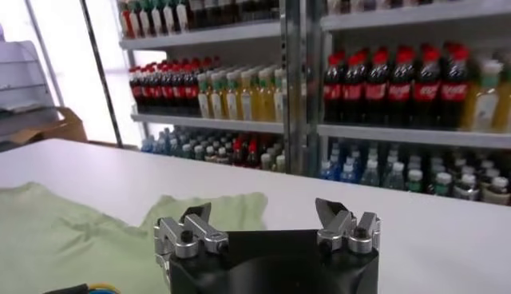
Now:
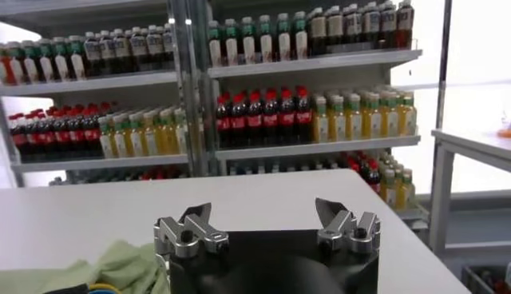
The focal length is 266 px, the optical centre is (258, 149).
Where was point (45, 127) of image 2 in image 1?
[154, 81]
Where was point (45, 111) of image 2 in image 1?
[157, 65]
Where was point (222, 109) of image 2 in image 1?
[333, 72]
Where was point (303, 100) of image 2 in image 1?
[458, 65]
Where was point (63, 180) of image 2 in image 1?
[170, 131]
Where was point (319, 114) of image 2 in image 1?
[482, 89]
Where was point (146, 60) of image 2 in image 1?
[250, 8]
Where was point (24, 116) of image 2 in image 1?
[140, 69]
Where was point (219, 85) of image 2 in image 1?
[333, 41]
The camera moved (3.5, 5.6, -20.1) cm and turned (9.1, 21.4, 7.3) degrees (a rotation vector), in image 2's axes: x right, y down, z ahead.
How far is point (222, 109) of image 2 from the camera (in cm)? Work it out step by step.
Same point in image 1: (333, 72)
Lens distortion: small
With the camera's turn undone = (333, 72) rotated by (-9.1, -21.4, -7.3) degrees = (224, 116)
Parallax in y = 116 - 109 = 7 px, too small to triangulate
Depth by eye ≈ 115.5 cm
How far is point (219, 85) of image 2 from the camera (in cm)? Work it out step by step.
Same point in image 1: (333, 41)
Lens distortion: small
With the camera's turn undone = (333, 41) rotated by (-9.1, -21.4, -7.3) degrees = (220, 88)
Parallax in y = 88 - 85 = 3 px, too small to triangulate
Depth by eye ≈ 140.8 cm
